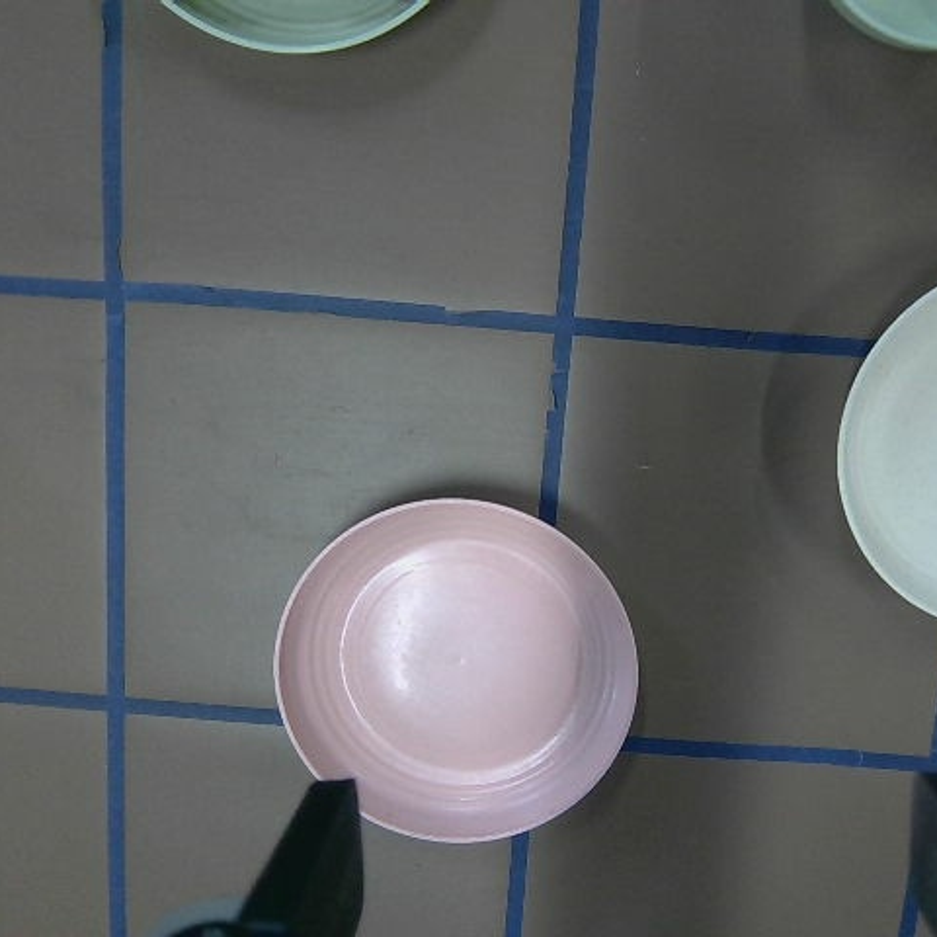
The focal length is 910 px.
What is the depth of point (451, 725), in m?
0.528
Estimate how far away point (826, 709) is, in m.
0.530
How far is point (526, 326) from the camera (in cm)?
48.9
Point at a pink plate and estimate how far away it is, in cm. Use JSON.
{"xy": [457, 658], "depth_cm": 52.1}
